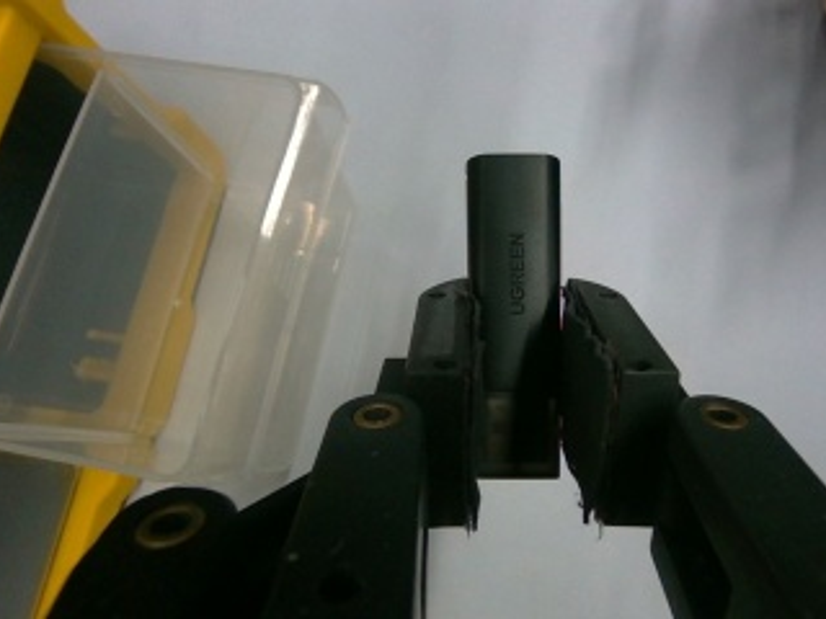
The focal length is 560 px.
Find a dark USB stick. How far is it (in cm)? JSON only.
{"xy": [512, 179], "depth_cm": 9.4}
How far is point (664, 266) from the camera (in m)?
0.247
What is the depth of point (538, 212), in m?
0.095
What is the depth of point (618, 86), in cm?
27.0
